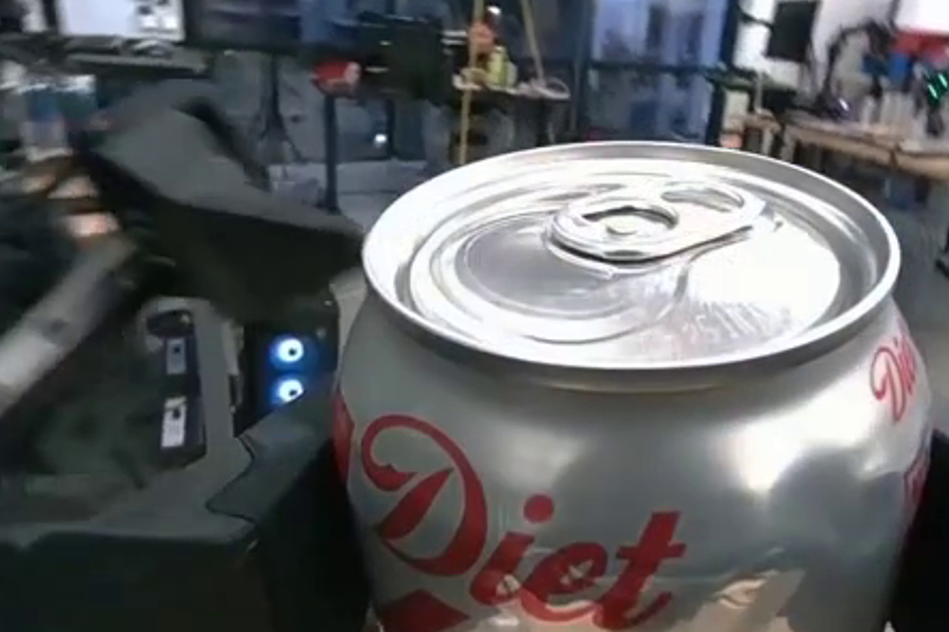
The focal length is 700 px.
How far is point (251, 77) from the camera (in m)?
3.899
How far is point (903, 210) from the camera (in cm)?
309.1
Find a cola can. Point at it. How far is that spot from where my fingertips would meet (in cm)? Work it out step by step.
Where the fingertips would meet: pixel (631, 385), depth ≈ 10.9 cm
Cola can: pixel (633, 393), depth ≈ 6.0 cm
Forward = object depth - fingertip depth = 6.0 - 10.9 = -4.9 cm
Right of the fingertips ≈ -0.5 cm
Down from the fingertips ≈ -0.8 cm
Straight-line distance = sqrt(forward^2 + right^2 + down^2) = sqrt((-4.9)^2 + (-0.5)^2 + (-0.8)^2) = 5.0 cm
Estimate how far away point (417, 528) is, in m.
0.064
